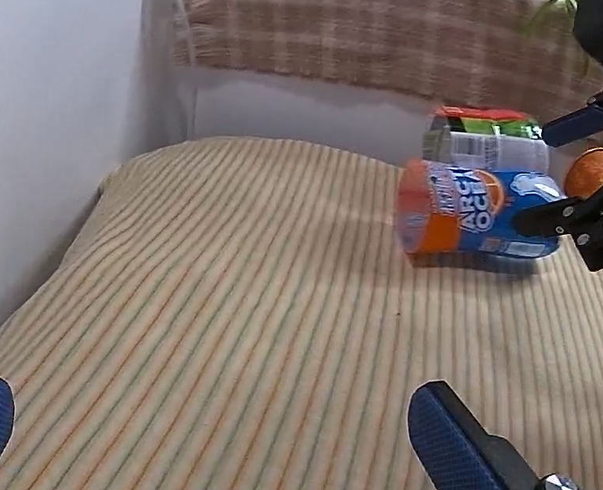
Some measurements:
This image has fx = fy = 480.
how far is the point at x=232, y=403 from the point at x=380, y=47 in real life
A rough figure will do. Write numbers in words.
Three hundred forty-nine millimetres.
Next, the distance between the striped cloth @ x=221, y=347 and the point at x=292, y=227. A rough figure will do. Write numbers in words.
One hundred twenty-two millimetres.
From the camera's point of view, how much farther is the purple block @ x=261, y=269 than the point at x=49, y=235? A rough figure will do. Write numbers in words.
Not in the image.
